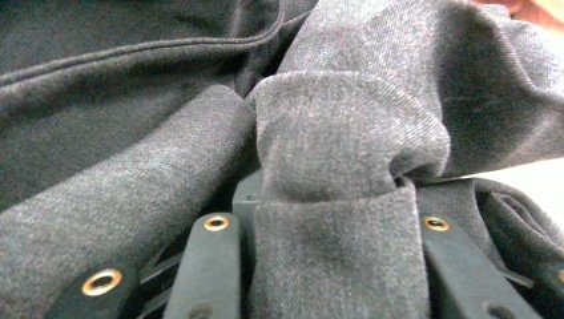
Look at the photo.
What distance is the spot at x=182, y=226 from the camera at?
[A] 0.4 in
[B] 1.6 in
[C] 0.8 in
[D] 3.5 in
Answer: D
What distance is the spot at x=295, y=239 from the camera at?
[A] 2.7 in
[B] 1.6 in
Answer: A
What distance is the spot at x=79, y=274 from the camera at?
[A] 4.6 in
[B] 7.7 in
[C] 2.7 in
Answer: C
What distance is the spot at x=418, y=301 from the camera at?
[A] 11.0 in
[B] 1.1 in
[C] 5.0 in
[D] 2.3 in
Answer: D
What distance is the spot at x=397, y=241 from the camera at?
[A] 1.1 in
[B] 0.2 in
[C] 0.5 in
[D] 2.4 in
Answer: D
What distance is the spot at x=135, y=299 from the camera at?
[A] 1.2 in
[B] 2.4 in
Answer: B
